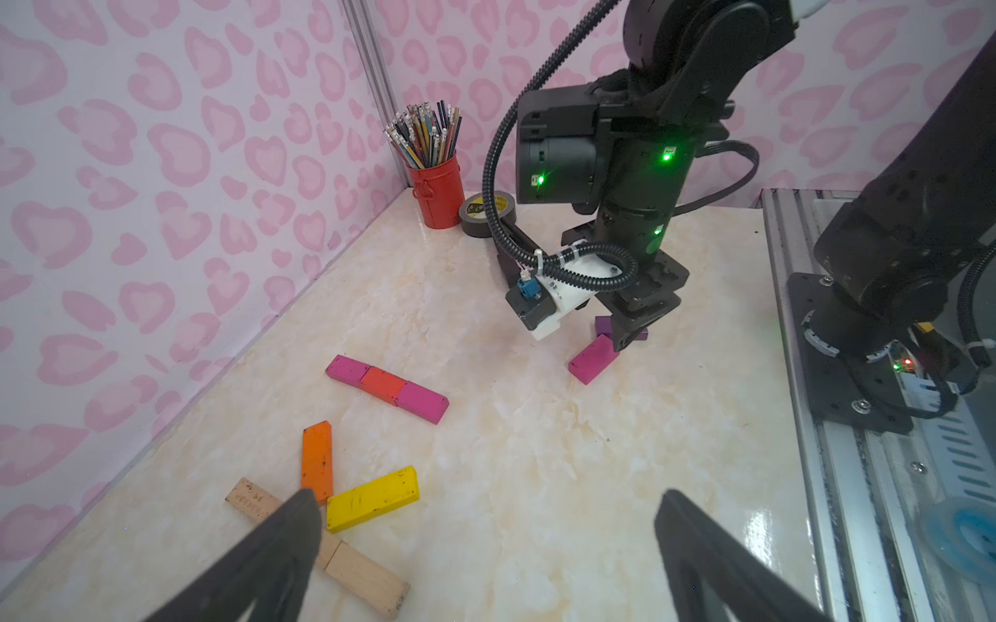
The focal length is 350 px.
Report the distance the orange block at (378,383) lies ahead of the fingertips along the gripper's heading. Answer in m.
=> 0.29
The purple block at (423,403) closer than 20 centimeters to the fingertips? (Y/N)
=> N.
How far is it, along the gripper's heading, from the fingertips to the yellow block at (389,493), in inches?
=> 7
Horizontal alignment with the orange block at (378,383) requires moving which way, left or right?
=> left
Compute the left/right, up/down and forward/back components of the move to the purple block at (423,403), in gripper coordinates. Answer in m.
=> 0.08 left / 0.19 down / 0.26 forward
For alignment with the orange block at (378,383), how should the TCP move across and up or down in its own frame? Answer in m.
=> 0.14 left / 0.19 down
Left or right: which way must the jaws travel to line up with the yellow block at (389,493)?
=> left
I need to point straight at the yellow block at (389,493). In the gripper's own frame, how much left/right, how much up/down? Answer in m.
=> 0.10 left / 0.22 down
